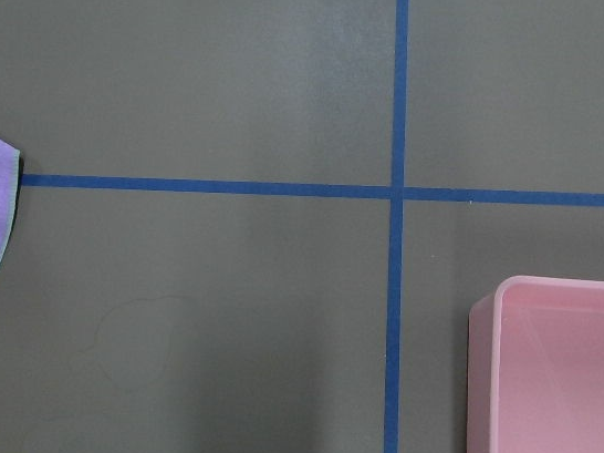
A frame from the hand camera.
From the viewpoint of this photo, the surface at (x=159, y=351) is 15.7 inches away.
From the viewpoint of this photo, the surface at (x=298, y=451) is 14.9 inches away.
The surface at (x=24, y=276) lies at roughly 16.5 inches from the camera.
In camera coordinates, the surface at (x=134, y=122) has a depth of 17.1 inches.
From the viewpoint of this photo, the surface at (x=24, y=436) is 15.6 inches away.
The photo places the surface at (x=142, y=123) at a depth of 17.1 inches.
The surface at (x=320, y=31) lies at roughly 17.2 inches from the camera.
